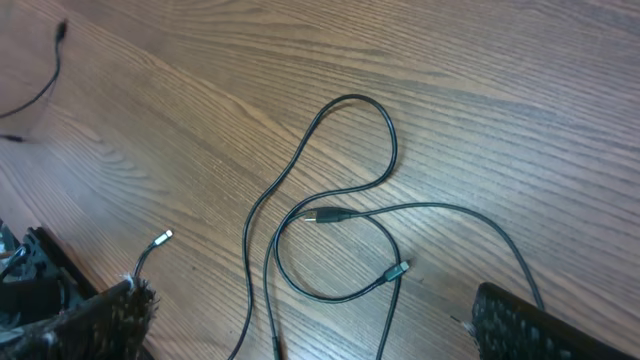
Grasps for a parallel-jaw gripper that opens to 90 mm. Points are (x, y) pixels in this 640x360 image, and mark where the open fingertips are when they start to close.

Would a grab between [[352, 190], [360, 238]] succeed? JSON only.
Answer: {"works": true}

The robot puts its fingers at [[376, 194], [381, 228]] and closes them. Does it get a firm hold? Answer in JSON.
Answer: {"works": true}

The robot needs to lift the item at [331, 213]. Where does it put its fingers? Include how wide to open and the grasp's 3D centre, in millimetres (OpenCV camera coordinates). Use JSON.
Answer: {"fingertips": [[358, 201], [361, 227]], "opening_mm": 28, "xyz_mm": [46, 38, 344]}

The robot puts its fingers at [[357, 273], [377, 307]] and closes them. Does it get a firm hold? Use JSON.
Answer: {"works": false, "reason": "misses"}

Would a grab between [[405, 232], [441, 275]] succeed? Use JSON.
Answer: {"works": false, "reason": "misses"}

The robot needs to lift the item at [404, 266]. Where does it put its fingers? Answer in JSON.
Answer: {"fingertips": [[388, 244], [419, 289]]}

